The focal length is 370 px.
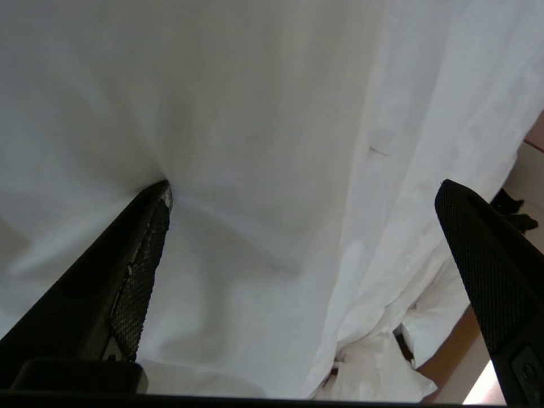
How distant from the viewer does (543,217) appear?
4.409 feet

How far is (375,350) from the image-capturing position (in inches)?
47.80

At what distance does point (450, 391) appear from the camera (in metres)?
1.491

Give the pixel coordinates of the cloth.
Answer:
(249,113)

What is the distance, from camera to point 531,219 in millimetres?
1336

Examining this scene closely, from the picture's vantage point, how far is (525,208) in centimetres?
136.8
